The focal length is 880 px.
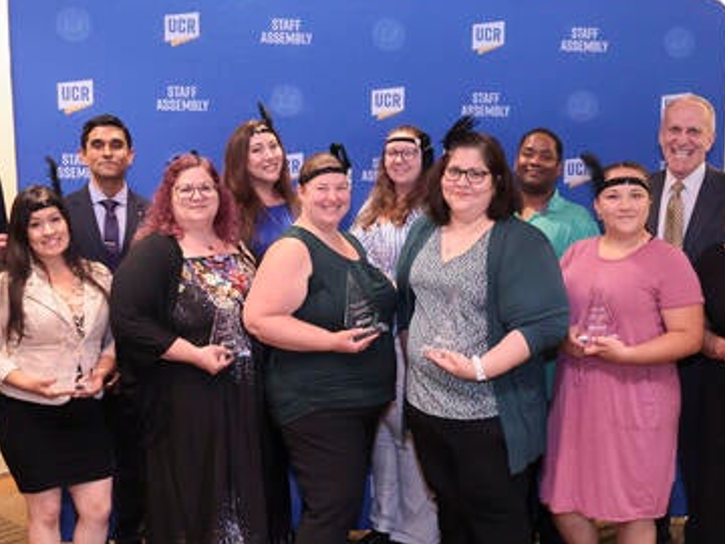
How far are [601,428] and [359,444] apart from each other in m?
0.81

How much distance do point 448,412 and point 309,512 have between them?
1.90 ft

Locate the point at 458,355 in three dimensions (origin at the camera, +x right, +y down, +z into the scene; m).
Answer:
(0.29, 0.25, 2.61)

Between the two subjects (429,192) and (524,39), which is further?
(524,39)

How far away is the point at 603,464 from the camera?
114 inches

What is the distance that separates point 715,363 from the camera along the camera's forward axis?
2.90 meters

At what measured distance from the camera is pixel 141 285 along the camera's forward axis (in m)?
2.79

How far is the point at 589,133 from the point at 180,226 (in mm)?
2203

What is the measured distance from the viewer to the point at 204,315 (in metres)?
2.84

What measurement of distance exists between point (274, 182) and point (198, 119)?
677mm

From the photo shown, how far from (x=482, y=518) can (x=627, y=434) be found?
557 millimetres

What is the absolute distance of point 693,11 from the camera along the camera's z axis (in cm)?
418

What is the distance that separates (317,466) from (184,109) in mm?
1861

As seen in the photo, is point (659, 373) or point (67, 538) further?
point (67, 538)

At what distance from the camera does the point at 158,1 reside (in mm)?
3850

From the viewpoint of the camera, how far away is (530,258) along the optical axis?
267 cm

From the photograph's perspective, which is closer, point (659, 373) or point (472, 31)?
point (659, 373)

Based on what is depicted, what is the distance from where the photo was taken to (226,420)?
290 centimetres

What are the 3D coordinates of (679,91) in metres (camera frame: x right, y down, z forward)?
(1.52, -0.86, 4.23)

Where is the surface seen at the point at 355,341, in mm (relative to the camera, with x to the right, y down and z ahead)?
(-22, 218, 2729)

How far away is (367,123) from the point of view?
4.10m
